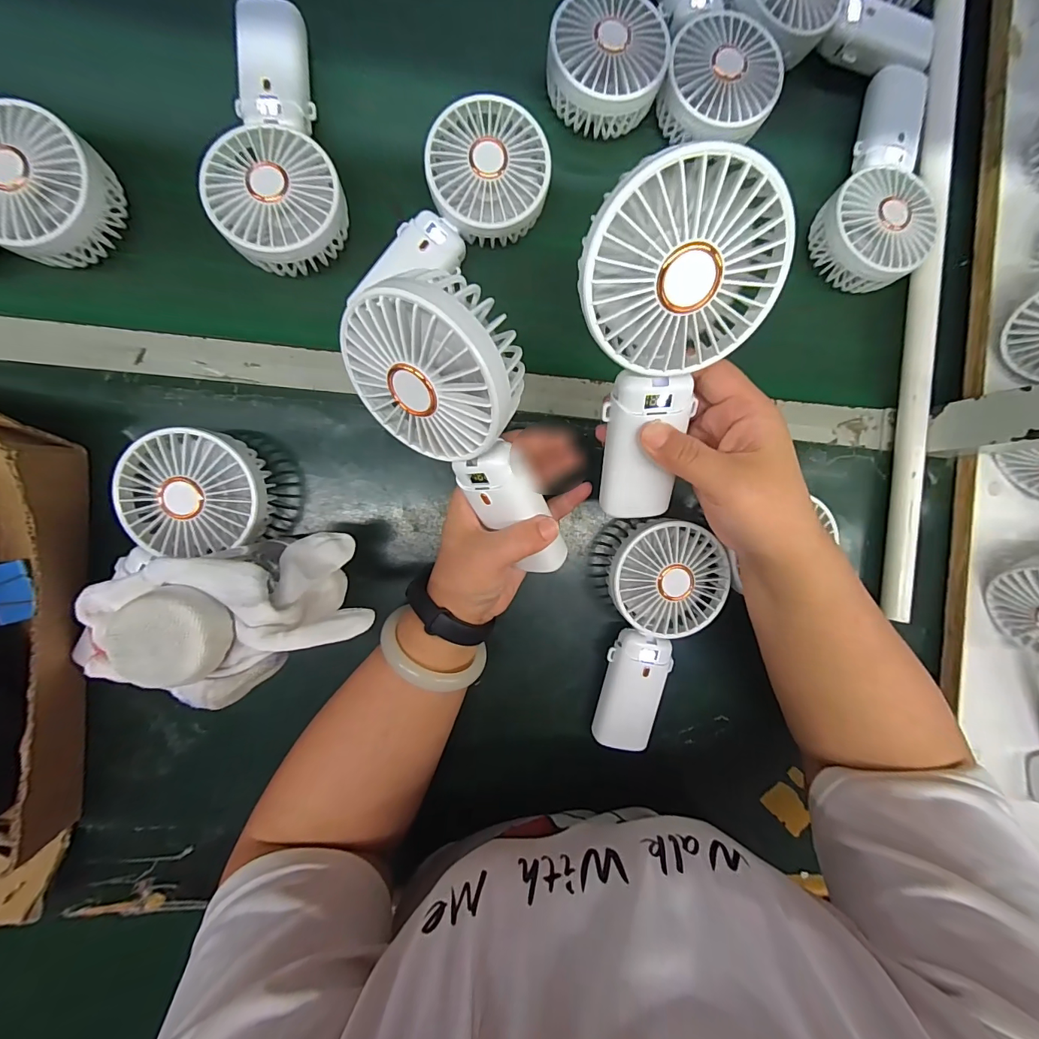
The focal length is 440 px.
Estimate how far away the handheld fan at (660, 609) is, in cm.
34.3
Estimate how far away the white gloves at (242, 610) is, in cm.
22.4
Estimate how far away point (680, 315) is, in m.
0.213
